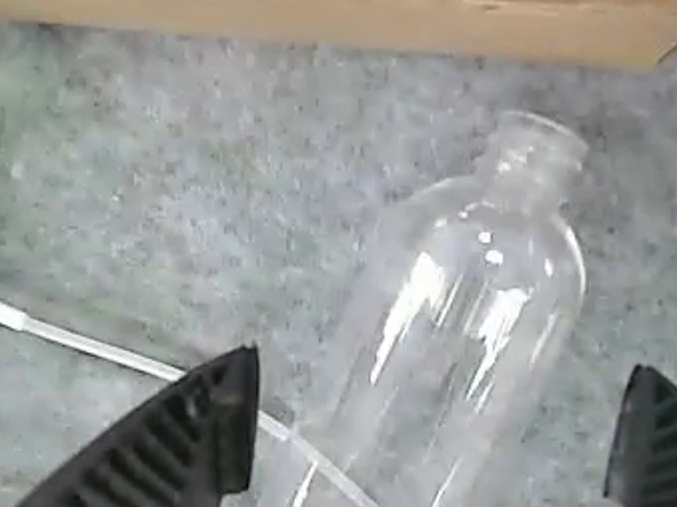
distance from camera to the spot at 529,279 (m): 0.196
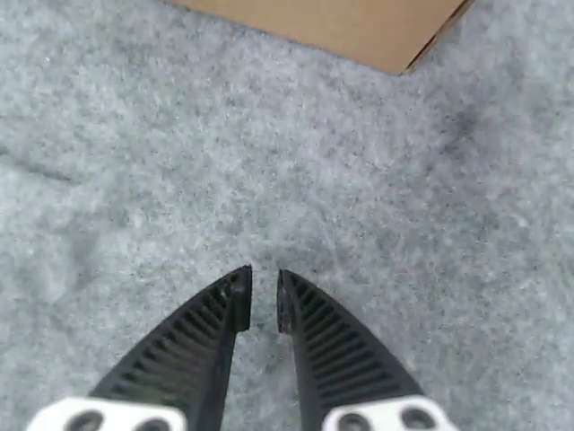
distance from camera to the spot at 120,324 (m): 0.135
